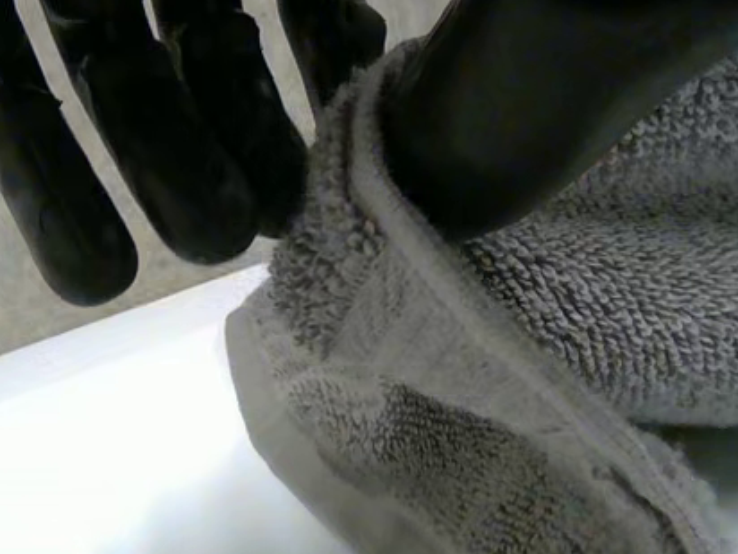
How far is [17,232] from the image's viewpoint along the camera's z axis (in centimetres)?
56.9

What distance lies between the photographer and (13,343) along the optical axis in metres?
0.584

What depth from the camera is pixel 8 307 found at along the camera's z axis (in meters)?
0.579

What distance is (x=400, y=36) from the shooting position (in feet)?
2.069

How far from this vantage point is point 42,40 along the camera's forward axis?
1.792ft
